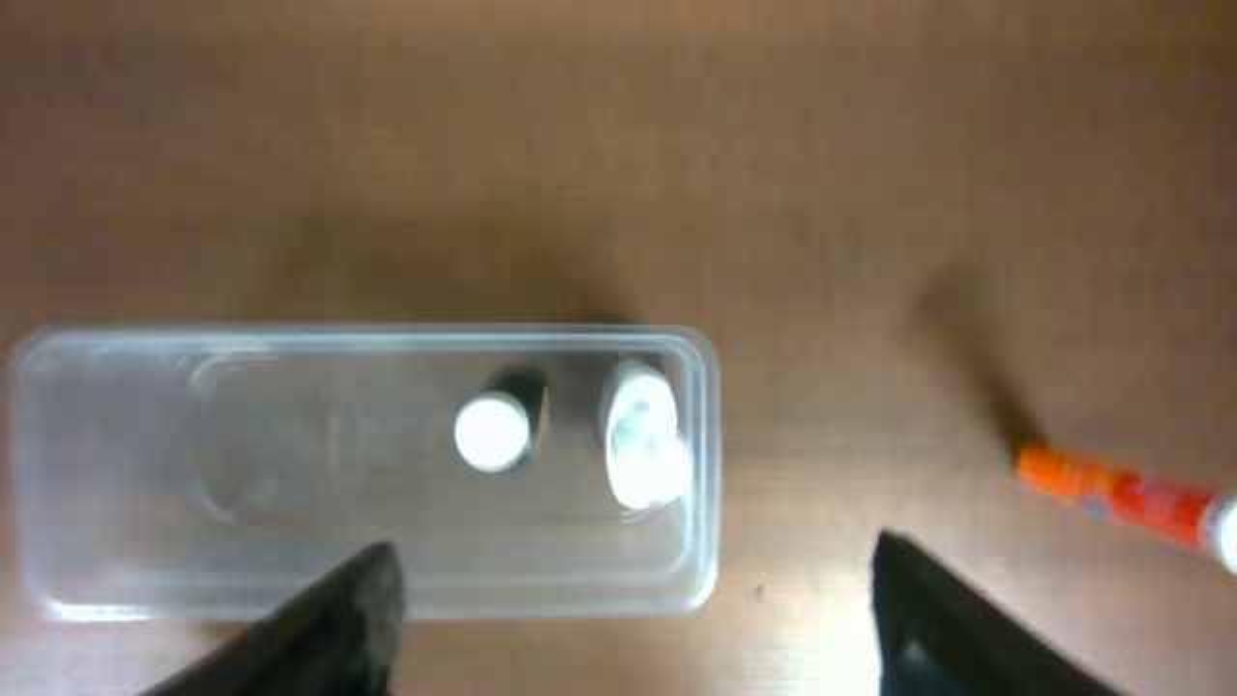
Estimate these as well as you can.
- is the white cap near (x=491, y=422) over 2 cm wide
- yes
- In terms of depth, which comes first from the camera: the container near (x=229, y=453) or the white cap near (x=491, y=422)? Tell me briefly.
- The white cap, by the look of it.
